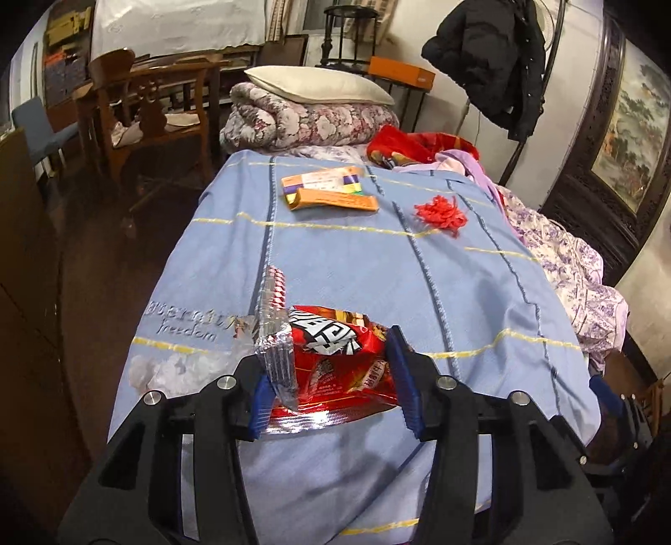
The image puts point (120,311) at a depth of 65 cm.
The distance between the lens and point (317,366) is 10 cm.
From the lens, point (204,318) is about 19 cm away.
Measured in 3D, the distance from point (201,251) to point (317,366) is 19 cm.
Looking at point (480,132) and point (159,153), what sits nearer the lens is point (480,132).
Point (201,251) appears at a camera distance of 23 cm.
Measured point to point, point (188,169) and point (480,132) are 162 cm apart.
